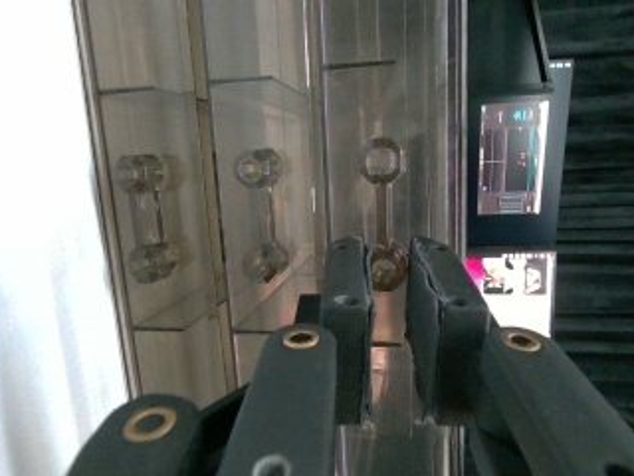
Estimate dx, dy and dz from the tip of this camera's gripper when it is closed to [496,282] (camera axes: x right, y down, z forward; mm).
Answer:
(580, 141, 1283)

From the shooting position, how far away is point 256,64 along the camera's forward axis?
9.2 cm

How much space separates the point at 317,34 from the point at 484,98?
4.738 feet

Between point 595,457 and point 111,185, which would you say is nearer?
point 595,457

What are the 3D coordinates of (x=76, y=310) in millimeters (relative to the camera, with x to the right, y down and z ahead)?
(-67, 20, 124)

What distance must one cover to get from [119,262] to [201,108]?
60mm

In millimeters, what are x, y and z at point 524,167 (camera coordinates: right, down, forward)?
(679, -231, 1369)

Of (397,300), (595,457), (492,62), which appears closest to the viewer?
(595,457)

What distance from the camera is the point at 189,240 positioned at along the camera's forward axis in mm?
126

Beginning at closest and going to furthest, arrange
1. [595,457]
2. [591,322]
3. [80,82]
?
[595,457], [80,82], [591,322]

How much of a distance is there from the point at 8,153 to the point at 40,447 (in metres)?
0.074

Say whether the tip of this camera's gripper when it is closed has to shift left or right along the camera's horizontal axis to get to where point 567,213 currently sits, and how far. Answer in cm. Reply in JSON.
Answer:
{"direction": "right", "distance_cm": 98.5}

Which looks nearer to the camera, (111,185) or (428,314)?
(428,314)

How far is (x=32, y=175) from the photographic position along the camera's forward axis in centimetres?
10.9

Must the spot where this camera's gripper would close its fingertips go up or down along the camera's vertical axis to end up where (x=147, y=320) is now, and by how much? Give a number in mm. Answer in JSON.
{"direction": "down", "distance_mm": 19}

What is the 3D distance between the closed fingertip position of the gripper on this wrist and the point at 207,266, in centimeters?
4.4

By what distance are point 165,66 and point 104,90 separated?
3.8 cm

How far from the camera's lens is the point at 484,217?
139.2 centimetres

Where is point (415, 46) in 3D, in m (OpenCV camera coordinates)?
(0.020, -0.039, 0.087)

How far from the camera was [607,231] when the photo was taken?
1646 millimetres

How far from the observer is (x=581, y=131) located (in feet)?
5.245

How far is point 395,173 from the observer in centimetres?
9.3

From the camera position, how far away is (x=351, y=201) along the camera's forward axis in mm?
95

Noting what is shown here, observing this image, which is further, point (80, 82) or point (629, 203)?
point (629, 203)

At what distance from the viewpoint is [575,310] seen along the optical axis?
1.723 m

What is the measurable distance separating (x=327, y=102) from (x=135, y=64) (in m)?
0.048

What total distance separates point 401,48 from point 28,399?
0.396 ft
